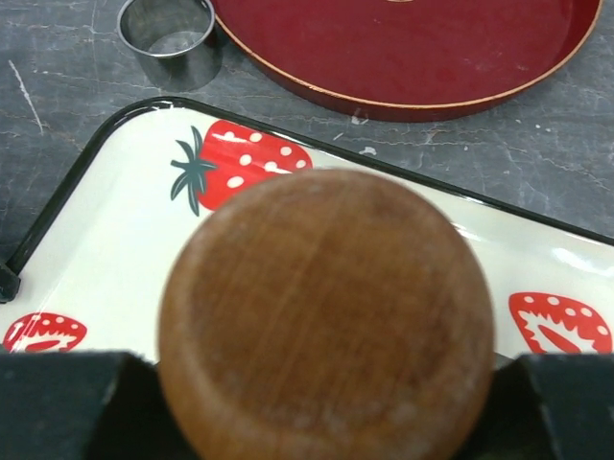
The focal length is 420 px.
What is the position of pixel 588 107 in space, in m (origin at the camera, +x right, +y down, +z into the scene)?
(0.197, -0.086, 0.273)

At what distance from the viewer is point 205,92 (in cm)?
28.7

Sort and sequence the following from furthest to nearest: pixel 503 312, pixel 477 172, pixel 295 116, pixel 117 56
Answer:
pixel 117 56, pixel 295 116, pixel 477 172, pixel 503 312

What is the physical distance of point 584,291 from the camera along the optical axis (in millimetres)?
221

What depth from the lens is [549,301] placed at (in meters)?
0.221

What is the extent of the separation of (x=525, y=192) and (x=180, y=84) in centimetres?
23.6

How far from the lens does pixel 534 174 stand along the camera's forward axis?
10.02 inches

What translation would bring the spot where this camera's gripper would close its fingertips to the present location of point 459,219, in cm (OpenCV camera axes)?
(7.9, -2.4, 9.1)

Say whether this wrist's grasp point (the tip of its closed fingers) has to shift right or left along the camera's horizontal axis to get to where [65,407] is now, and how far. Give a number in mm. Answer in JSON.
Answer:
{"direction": "left", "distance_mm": 30}

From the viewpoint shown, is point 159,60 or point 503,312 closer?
point 503,312

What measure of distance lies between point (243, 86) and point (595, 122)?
9.59 inches

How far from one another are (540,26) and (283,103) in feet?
0.668

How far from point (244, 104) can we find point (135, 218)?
102mm

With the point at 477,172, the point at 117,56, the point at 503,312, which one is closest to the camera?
the point at 503,312

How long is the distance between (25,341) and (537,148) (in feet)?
1.053

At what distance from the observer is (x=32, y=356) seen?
3.7cm

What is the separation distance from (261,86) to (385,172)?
0.107 metres

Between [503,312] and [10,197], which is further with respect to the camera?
[10,197]

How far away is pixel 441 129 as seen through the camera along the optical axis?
27.0 centimetres

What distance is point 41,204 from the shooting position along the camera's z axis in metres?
0.259

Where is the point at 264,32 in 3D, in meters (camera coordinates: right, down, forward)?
(-0.030, -0.143, 0.301)

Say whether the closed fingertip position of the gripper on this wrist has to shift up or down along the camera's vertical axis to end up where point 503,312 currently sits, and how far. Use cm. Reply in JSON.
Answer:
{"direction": "down", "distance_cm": 2.8}

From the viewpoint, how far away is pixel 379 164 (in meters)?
0.255

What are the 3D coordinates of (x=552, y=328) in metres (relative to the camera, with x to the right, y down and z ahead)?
(0.134, 0.054, 0.216)

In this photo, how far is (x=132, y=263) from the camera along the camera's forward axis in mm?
240

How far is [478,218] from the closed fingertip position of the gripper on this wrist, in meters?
0.132

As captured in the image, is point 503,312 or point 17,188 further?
point 17,188
